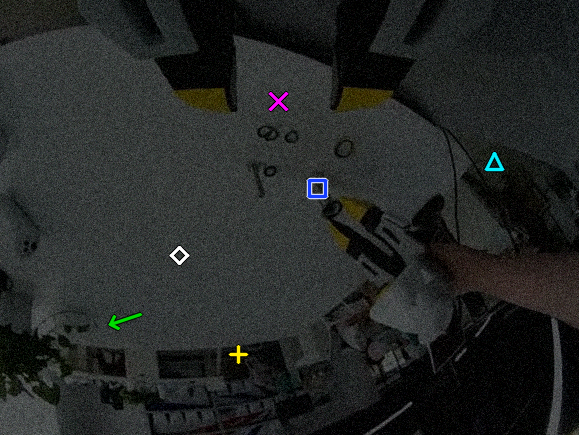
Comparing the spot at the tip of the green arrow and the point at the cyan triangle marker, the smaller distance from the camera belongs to the spot at the tip of the green arrow.
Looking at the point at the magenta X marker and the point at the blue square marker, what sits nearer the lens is the point at the magenta X marker.
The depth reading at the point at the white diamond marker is 41cm.
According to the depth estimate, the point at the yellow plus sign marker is 458cm from the camera.
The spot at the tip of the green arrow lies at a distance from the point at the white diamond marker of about 51cm.
